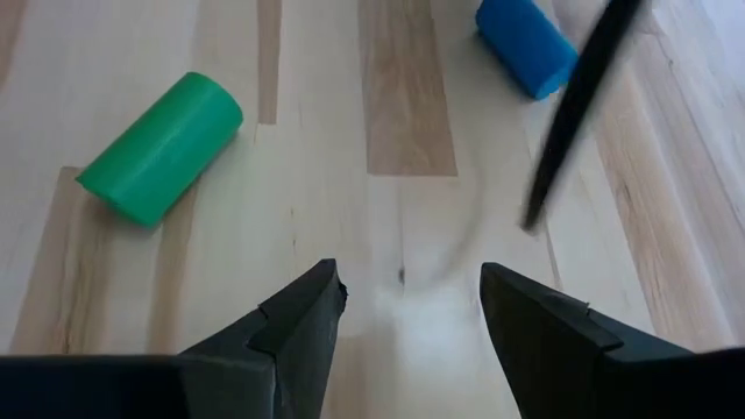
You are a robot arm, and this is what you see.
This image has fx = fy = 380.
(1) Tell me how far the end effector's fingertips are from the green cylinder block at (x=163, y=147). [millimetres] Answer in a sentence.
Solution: From the end effector fingertips to the green cylinder block at (x=163, y=147) it is 107 millimeters.
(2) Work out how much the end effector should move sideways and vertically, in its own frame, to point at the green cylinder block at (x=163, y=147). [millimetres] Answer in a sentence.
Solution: To center the green cylinder block at (x=163, y=147) on the tool axis, the gripper moves 92 millimeters to the left and 28 millimeters up.
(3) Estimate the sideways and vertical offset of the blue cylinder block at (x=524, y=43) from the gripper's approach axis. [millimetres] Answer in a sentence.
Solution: To line the gripper up with the blue cylinder block at (x=524, y=43) in its own frame, it should move 69 millimeters to the right and 69 millimeters up.
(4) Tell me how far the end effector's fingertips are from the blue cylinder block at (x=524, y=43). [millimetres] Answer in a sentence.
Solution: From the end effector fingertips to the blue cylinder block at (x=524, y=43) it is 160 millimeters.
